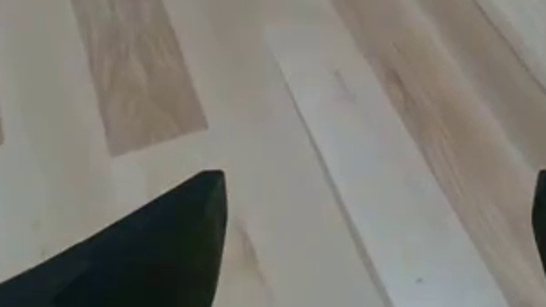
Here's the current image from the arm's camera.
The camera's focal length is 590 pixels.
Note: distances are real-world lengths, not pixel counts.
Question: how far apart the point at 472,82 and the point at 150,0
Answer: approx. 182 mm

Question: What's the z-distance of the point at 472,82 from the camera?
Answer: approx. 294 mm

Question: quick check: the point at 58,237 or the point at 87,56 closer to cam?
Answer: the point at 58,237

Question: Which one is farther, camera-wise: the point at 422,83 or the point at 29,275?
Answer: the point at 422,83

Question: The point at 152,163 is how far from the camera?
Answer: approx. 277 mm

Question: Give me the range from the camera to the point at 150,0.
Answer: approx. 328 mm

